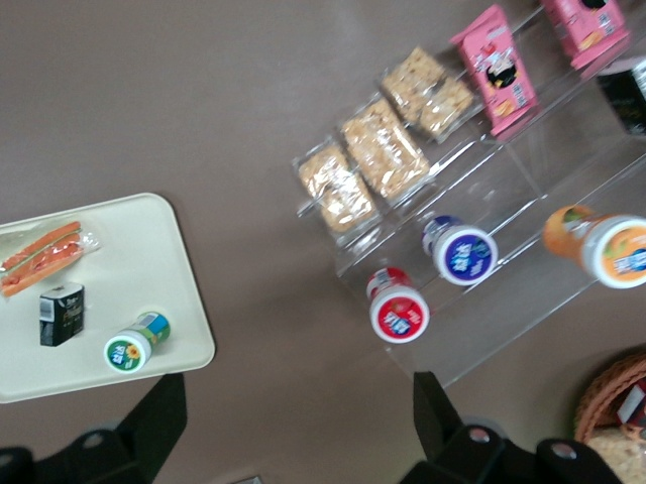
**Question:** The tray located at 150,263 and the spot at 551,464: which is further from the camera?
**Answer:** the tray located at 150,263

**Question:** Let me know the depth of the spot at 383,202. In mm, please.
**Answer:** approximately 500 mm

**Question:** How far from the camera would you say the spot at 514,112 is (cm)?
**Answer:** approximately 43.8 cm

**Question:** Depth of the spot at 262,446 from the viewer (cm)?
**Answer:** approximately 61.7 cm

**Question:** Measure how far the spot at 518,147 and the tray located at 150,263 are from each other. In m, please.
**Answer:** approximately 0.521 m

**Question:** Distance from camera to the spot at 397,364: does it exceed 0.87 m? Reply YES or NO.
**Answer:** NO

